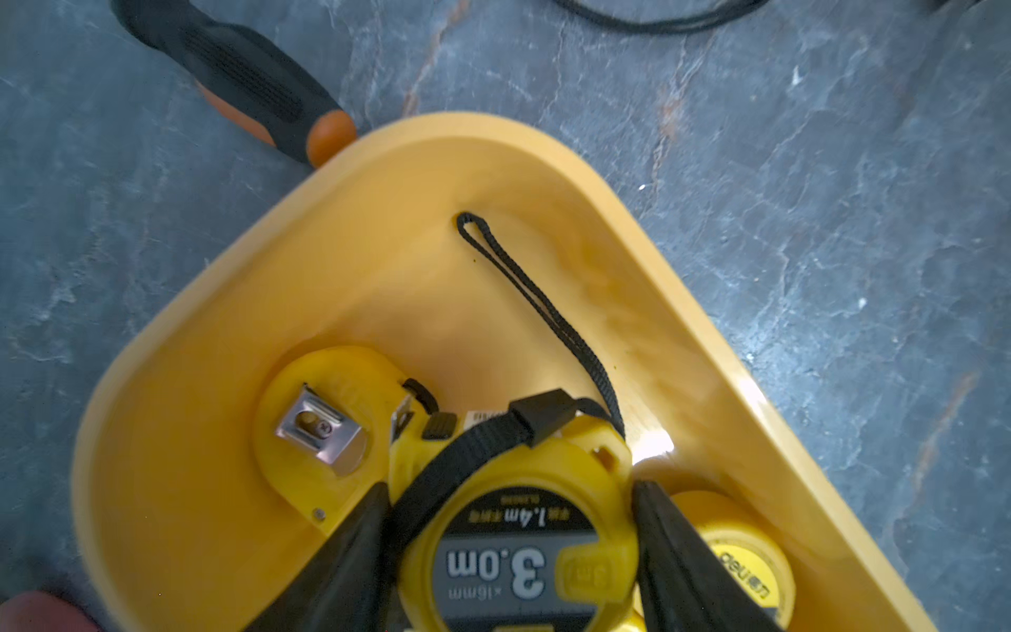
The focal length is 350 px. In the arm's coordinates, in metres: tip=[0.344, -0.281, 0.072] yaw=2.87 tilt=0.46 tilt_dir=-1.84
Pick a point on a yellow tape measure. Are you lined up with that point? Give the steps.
Yellow tape measure: pixel (521, 551)
Where the gripper would land: (511, 506)
Error right in the picture ≈ 0.002 m
Error up in the picture ≈ 0.003 m
Picture right, in the arm's axes = (cos(yaw), sin(yaw)) = (cos(2.87), sin(2.87)) = (-0.963, 0.268)
Picture up, in the arm's axes = (-sin(yaw), cos(yaw)) = (-0.268, -0.963)
Move = error right * picture right + error up * picture up = 0.002 * (-0.963, 0.268) + 0.003 * (-0.268, -0.963) = (-0.003, -0.002) m
Goal = tip + move = (0.344, -0.281) + (-0.003, -0.002) = (0.341, -0.283) m
Distance to move = sqrt((-0.003)^2 + (-0.002)^2) = 0.004 m
Lined up (within 0.02 m)? 0.004 < 0.02, so yes
